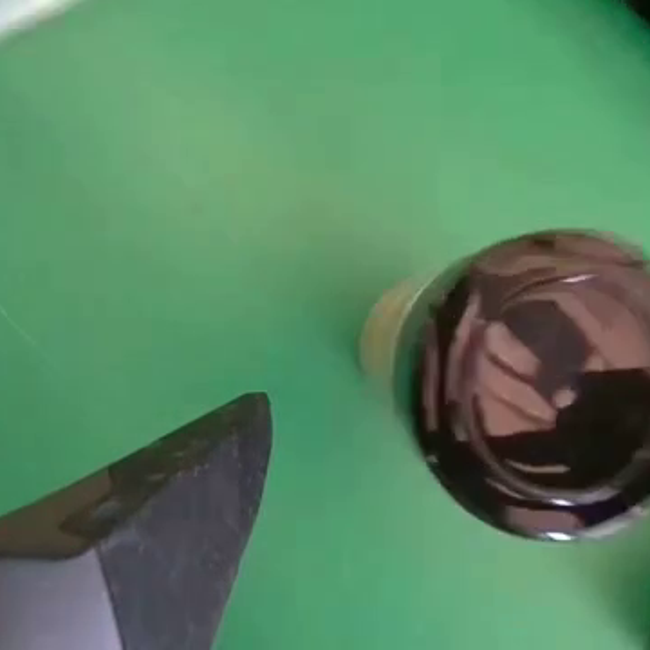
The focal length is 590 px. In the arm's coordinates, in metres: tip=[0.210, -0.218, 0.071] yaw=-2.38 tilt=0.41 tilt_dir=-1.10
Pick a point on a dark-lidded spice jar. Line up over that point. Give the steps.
Dark-lidded spice jar: pixel (551, 383)
Where the gripper would land: (466, 423)
Gap right in the image ≈ 0.006 m
Gap up in the image ≈ 0.009 m
Image right, in the arm's axes = (cos(yaw), sin(yaw)) = (cos(-2.38), sin(-2.38)) = (-0.724, -0.690)
Image up, in the arm's axes = (-sin(yaw), cos(yaw)) = (0.690, -0.724)
Move = gap right * image right + gap up * image up = 0.006 * (-0.724, -0.690) + 0.009 * (0.690, -0.724) = (0.002, -0.011) m
New position = tip + move = (0.210, -0.218) + (0.002, -0.011) = (0.212, -0.229) m
Distance to move = sqrt(0.002^2 + (-0.011)^2) = 0.011 m
Lined up to begin with (within 0.02 m)? 0.011 < 0.02, so yes
